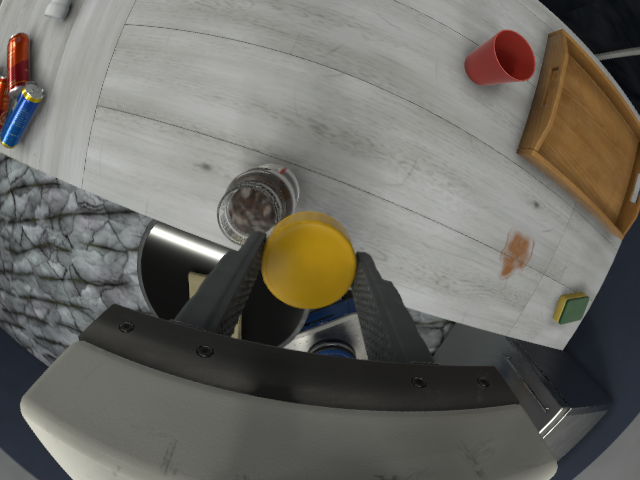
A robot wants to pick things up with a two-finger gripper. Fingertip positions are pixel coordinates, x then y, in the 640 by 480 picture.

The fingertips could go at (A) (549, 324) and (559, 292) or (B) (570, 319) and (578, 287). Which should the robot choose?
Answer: B

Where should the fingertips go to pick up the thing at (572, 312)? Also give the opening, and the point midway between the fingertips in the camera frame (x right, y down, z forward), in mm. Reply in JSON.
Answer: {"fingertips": [[553, 322], [565, 290]], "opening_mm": 86, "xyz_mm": [554, 156, 489]}

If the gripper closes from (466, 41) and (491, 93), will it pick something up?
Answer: No

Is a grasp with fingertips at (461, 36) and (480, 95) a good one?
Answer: No

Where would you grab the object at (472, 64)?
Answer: [[476, 38], [500, 90]]

